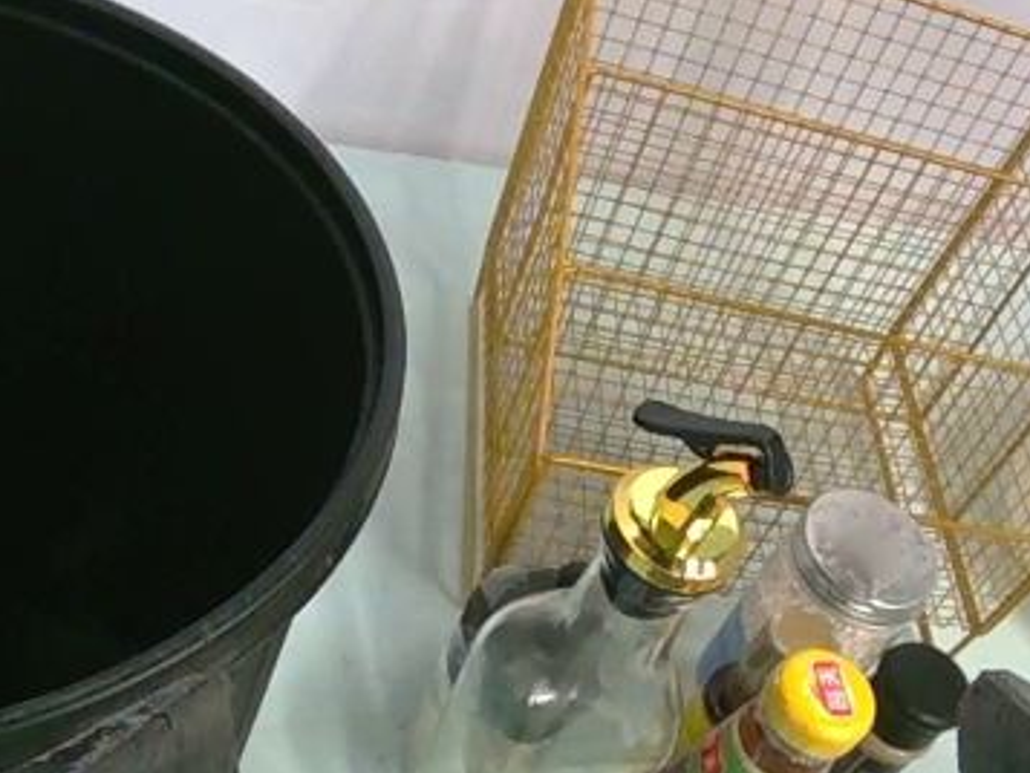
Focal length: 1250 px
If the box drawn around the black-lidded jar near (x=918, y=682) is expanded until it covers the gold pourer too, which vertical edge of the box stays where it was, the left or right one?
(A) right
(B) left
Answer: (A) right
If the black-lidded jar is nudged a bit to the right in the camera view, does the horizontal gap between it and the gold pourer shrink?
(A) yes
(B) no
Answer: (B) no
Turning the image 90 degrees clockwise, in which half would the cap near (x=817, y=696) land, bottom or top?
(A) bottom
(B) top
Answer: (A) bottom
